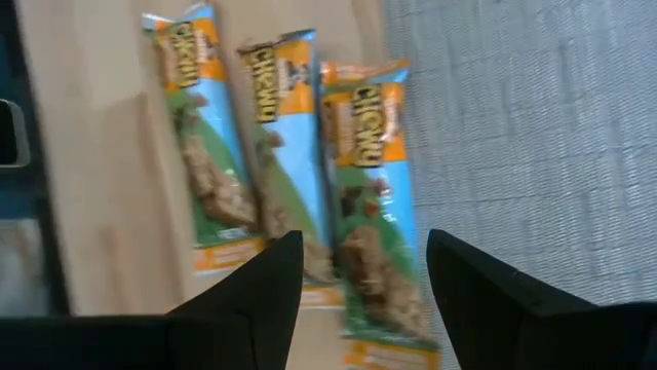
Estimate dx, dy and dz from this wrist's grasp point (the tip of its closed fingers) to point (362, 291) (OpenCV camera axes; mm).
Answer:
(1, 25, 29)

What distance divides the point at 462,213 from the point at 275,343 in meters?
0.095

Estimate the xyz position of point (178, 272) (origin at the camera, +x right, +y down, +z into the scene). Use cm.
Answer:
(-9.0, 5.0, 19.0)

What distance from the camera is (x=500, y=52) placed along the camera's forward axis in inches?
5.08

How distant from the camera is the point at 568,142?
0.124 meters

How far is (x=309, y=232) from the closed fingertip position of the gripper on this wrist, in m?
0.040

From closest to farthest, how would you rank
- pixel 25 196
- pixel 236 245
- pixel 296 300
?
pixel 296 300 < pixel 236 245 < pixel 25 196

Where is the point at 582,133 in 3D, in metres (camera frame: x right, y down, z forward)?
(0.092, -0.020, 0.122)

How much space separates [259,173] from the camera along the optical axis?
154 mm

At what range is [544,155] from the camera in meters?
0.127

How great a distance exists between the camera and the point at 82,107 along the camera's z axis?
201 mm

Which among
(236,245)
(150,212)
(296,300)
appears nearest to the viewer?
(296,300)

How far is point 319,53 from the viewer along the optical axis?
0.502ft

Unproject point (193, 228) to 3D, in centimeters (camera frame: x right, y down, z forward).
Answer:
(-7.4, 2.2, 17.4)

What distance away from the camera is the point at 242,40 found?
0.529 ft

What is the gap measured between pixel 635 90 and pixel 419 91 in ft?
0.246

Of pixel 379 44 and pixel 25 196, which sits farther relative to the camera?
pixel 25 196

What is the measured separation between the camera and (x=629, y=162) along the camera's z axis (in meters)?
0.118

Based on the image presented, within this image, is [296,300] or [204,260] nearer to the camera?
[296,300]

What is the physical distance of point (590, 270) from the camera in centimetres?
12.4

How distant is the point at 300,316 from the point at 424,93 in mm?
120

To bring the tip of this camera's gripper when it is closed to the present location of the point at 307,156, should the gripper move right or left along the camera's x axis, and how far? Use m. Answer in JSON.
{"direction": "left", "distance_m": 0.022}

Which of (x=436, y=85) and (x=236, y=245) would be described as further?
(x=236, y=245)

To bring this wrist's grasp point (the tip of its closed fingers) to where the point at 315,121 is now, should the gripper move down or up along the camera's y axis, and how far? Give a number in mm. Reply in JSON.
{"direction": "up", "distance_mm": 46}

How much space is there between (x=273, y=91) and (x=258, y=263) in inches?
3.49

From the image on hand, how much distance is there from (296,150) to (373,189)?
0.037 meters

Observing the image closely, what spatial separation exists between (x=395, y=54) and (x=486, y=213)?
7.7 centimetres
